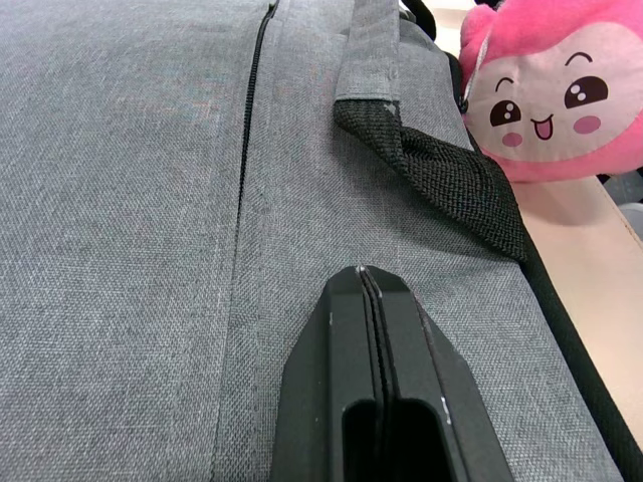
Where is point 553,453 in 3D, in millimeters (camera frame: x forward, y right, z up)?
(80, 47, -43)

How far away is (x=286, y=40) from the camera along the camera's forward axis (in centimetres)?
15.2

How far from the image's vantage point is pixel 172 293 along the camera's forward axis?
0.09 meters

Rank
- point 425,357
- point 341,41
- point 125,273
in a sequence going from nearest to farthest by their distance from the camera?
point 425,357, point 125,273, point 341,41

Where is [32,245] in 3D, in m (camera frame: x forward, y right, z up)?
(0.093, -0.069, -0.001)

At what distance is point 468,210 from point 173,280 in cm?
8.0

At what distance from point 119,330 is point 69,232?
0.03 metres

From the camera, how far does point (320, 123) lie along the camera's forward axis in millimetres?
129

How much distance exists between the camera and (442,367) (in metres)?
0.07

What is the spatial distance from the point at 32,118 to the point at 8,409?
88mm

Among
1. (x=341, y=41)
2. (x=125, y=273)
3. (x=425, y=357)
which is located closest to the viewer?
(x=425, y=357)

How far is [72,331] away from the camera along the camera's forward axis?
8.3cm

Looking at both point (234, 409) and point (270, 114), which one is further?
point (270, 114)

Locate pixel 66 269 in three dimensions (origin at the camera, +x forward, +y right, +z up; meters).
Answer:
(0.091, -0.060, -0.007)

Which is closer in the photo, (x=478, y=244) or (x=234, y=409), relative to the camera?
(x=234, y=409)

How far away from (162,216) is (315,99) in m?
0.07

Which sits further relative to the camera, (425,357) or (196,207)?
(196,207)

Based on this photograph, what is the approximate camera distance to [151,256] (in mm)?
96

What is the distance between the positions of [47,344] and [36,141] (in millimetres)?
66

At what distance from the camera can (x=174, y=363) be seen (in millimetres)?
81

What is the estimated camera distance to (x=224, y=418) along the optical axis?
0.08m

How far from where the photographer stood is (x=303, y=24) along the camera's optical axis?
16.3 centimetres

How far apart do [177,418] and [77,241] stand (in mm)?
51
